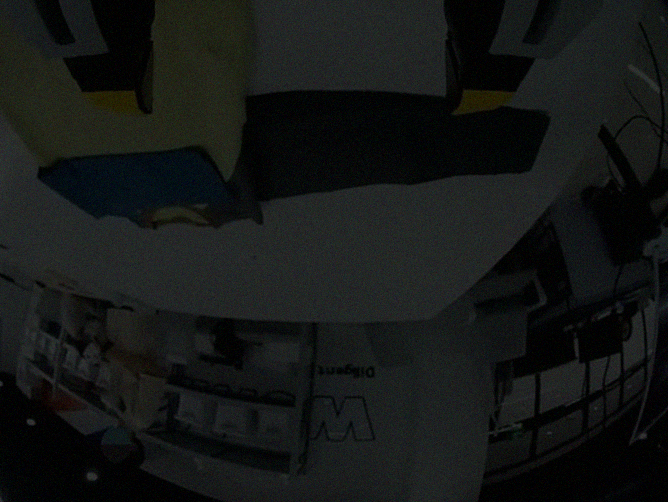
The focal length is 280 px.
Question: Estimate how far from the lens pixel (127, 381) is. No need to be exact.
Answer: It's roughly 99 centimetres from the lens.

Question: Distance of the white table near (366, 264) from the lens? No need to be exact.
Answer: Roughly 51 centimetres from the viewpoint.

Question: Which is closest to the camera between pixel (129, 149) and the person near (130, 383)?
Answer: Pixel (129, 149) is nearer.

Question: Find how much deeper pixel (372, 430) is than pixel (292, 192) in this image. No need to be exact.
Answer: Around 185 centimetres deeper.

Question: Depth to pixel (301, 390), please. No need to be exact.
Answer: Around 184 centimetres.

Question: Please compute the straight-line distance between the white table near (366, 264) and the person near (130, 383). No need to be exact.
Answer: That's roughly 131 centimetres.

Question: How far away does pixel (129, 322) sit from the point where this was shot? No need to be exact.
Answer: Roughly 108 centimetres.

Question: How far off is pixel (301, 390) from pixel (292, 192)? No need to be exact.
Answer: The distance is about 188 centimetres.

